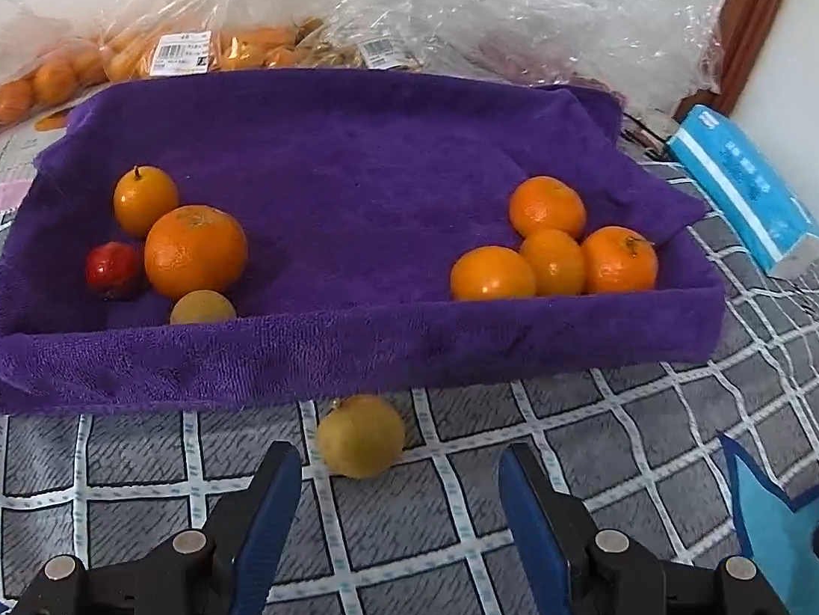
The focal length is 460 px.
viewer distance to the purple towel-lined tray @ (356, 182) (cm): 23.7
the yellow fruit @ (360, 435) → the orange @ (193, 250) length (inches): 3.5
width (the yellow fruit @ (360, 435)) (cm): 2.7
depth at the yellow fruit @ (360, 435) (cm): 13.6
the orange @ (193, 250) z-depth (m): 0.151
